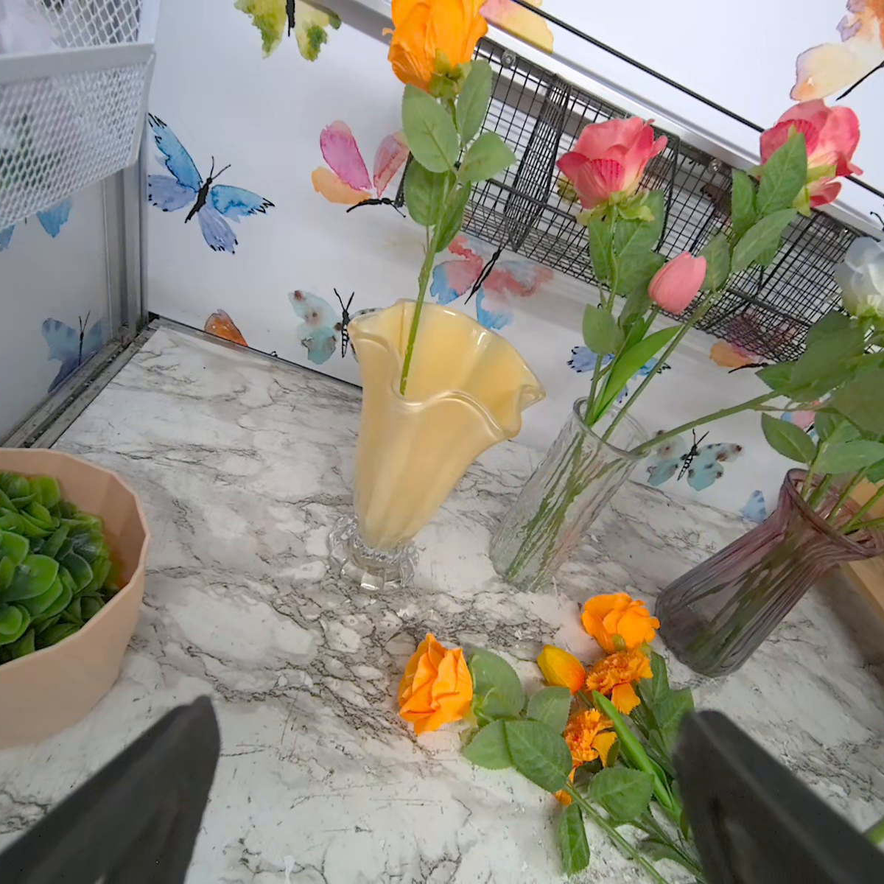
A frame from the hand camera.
In the real world, how wide is the orange rose seen at <435, 692> in m?

Roughly 0.057 metres.

Which is the more distant of the tan pot seen at <3, 707> and the orange rose seen at <435, 692>?

The orange rose.

